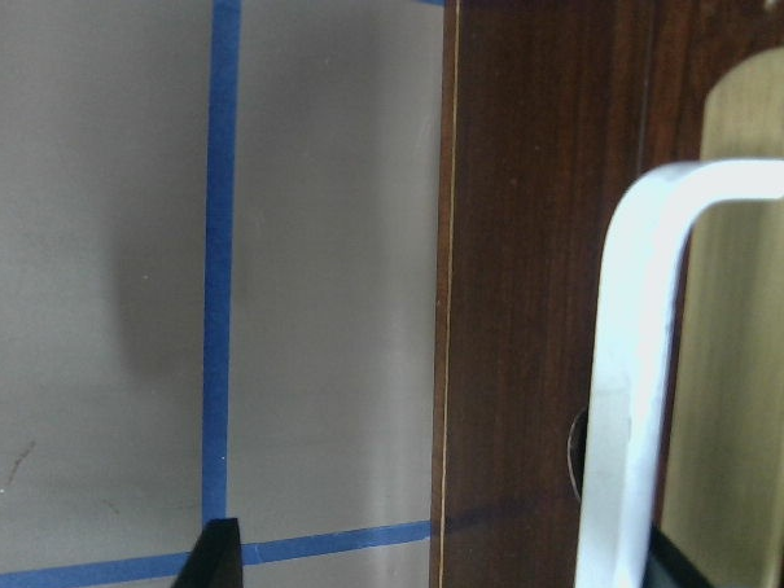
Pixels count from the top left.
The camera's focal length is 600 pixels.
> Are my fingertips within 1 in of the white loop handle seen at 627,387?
no
